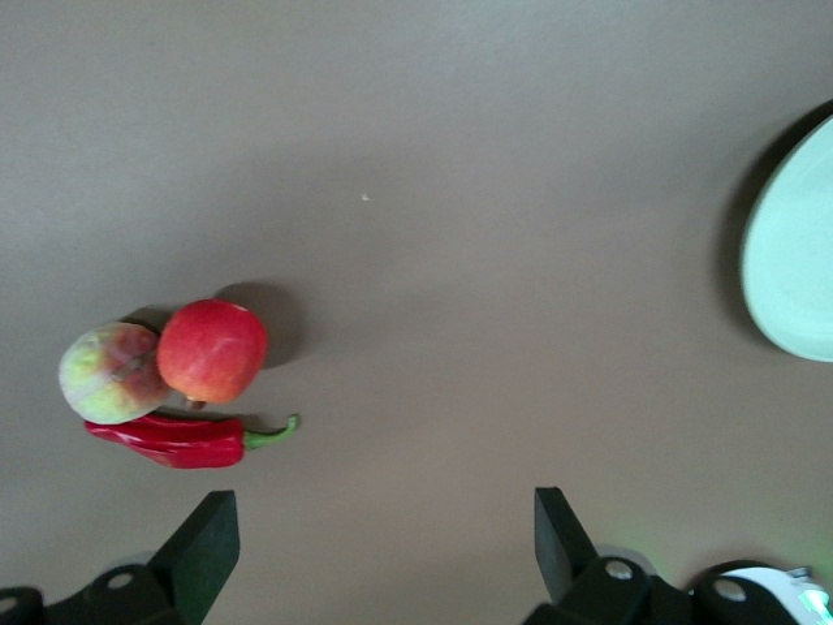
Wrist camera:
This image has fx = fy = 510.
1. Going by the image alone, is the green plate @ (788, 244) on the right or the left of the red fruit @ (212, 344)?
right
2. If someone slid the red fruit @ (212, 344) over to the green plate @ (788, 244), would it travel up or down in the frame?
up
